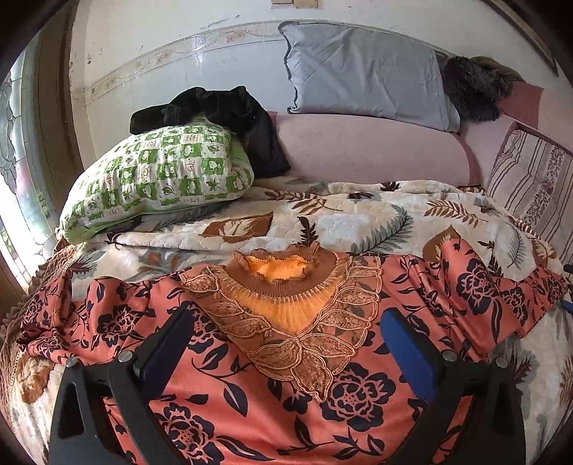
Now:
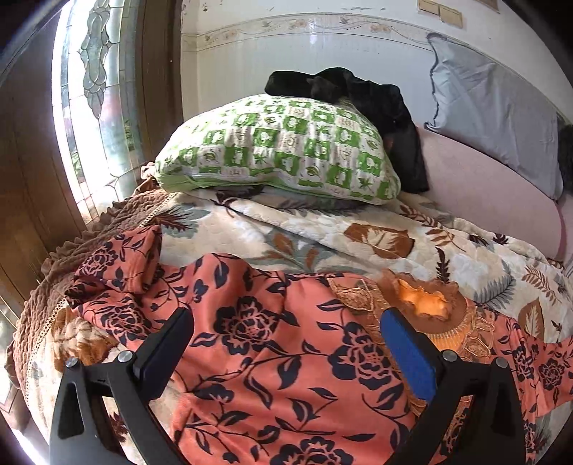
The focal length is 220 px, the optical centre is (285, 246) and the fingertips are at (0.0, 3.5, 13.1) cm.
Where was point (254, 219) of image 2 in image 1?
[133, 245]
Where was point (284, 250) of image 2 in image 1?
[154, 263]
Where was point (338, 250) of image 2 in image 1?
[195, 250]
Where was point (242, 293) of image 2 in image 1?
[117, 303]
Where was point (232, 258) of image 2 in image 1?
[106, 278]
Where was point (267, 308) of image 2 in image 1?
[134, 309]
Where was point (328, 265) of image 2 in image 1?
[188, 264]
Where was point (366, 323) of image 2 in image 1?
[213, 302]
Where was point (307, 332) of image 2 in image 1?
[160, 319]
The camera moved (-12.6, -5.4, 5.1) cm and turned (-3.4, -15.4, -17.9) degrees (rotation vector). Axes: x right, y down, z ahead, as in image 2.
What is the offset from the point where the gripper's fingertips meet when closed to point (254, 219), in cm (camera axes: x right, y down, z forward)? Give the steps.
Match in image 1: (133, 245)
Lens distortion: too large to triangulate
Depth by eye ≈ 37.7 cm
Right of the camera = (x − centre x) × depth ÷ focal length = (254 − 285) × 37.7 ÷ 220 = -5.3 cm
Down from the camera = (y − centre y) × depth ÷ focal length = (219 − 246) × 37.7 ÷ 220 = -4.6 cm
From the fingertips = (right, down, depth) − fingertips = (-5.3, -4.6, 37.7) − (0.0, 3.5, 13.1) = (-5.3, -8.1, 24.6) cm
Is that point where the fingertips would close? no
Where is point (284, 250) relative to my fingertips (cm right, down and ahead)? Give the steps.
Match in image 1: (154, 263)
Lens distortion: too large to triangulate
Depth by eye ≈ 32.6 cm
Right of the camera = (x − centre x) × depth ÷ focal length = (284 − 285) × 32.6 ÷ 220 = -0.1 cm
Down from the camera = (y − centre y) × depth ÷ focal length = (250 − 246) × 32.6 ÷ 220 = 0.6 cm
From the fingertips = (right, down, depth) − fingertips = (-0.1, 0.6, 32.6) − (0.0, 3.5, 13.1) = (-0.1, -2.9, 19.5) cm
Is that point where the fingertips would close? no
